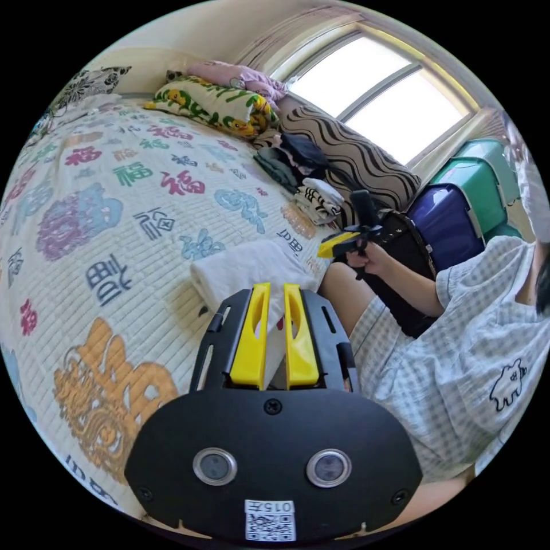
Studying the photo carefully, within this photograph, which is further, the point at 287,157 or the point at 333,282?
the point at 287,157

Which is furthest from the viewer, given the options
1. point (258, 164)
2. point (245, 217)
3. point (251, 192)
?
point (258, 164)

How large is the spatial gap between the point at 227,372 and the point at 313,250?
0.555m

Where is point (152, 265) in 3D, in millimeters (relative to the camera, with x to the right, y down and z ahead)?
(-201, -25, 216)

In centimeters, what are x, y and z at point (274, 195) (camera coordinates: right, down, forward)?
(-0.8, -37.1, 63.9)

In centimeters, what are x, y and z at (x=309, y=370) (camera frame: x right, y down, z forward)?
(1.4, 3.9, 6.3)

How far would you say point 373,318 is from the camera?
1.337ft

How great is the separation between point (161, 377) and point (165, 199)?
352 millimetres

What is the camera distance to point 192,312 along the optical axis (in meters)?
0.228

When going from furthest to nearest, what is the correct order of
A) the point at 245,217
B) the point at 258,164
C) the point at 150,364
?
the point at 258,164, the point at 245,217, the point at 150,364

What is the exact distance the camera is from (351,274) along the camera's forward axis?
1.768 feet

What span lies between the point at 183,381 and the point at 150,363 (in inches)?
1.99

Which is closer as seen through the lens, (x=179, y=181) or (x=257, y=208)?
(x=179, y=181)

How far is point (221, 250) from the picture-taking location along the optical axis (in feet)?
1.041

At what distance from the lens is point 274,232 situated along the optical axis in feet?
1.557

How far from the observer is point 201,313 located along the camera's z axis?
0.776ft

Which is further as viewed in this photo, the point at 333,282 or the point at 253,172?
the point at 253,172

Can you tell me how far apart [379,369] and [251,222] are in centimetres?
51.2

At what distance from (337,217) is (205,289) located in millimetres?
1045

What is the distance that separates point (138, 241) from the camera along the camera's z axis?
8.42 inches

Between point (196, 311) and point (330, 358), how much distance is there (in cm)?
22.4

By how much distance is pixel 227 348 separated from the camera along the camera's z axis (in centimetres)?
7.1

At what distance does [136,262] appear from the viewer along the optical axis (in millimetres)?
199
